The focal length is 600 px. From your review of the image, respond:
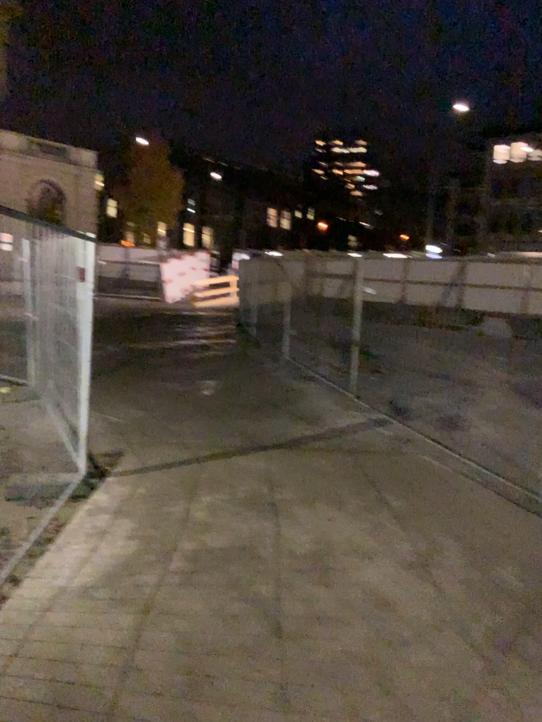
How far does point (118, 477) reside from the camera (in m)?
4.70

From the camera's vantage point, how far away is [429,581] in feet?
10.3

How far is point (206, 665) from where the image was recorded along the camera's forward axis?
2289mm

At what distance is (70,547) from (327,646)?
61.0 inches

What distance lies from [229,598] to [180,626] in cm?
34

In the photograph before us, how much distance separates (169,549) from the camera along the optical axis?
3.34 meters

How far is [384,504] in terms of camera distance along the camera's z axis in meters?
4.49

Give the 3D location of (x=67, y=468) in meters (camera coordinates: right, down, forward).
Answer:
(-1.37, 0.78, 4.07)

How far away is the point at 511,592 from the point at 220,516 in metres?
1.81

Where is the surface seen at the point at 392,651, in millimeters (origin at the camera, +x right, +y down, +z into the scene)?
(504, 1230, 2479)

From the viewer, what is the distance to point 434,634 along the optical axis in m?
2.62

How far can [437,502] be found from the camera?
183 inches

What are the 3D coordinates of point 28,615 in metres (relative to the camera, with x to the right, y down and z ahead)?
(-1.03, 1.11, 2.56)

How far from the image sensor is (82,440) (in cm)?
410

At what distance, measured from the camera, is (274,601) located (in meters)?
2.84
